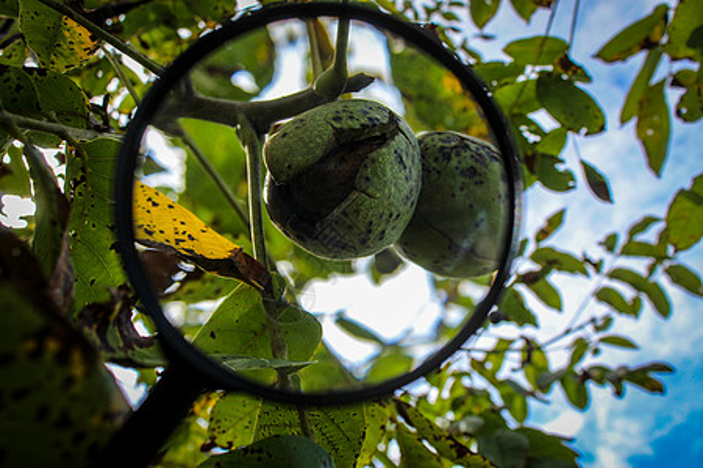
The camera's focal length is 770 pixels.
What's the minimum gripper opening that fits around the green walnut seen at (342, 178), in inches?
About 1.8 inches.
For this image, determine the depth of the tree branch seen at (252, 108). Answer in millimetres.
It's about 240 millimetres away.
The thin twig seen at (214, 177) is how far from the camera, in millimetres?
Somewhere near 285 millimetres.
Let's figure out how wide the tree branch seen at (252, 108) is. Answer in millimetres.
Around 9 millimetres, I'd say.
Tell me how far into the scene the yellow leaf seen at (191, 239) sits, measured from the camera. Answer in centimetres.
The depth is 20.1 centimetres.
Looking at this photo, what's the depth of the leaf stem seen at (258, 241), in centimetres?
I'd estimate 22.0 centimetres.
